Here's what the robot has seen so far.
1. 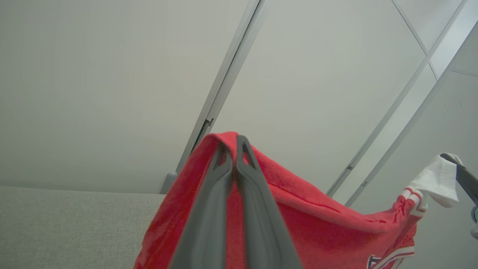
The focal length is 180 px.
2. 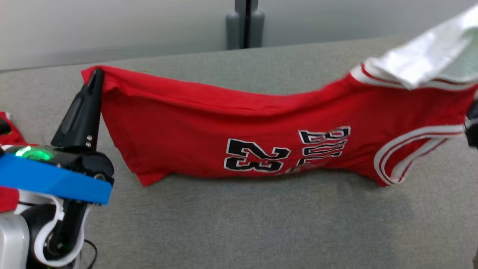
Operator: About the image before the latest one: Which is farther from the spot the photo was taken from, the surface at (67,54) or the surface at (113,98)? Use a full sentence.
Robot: When the surface at (67,54) and the surface at (113,98) are compared by camera distance, the farther is the surface at (113,98).
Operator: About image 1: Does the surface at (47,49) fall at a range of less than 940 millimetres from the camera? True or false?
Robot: true
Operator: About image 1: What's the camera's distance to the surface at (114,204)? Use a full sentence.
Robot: Relative to the camera, the surface at (114,204) sits at a depth of 366 millimetres.
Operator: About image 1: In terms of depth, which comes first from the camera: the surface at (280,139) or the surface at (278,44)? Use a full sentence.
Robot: Of the surface at (280,139) and the surface at (278,44), the one in front from the camera's view is the surface at (278,44).
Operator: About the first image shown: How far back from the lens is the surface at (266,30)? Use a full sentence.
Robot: The camera is separated from the surface at (266,30) by 621 millimetres.
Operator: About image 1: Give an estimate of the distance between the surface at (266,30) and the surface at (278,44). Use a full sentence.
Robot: The distance from the surface at (266,30) to the surface at (278,44) is 67 millimetres.
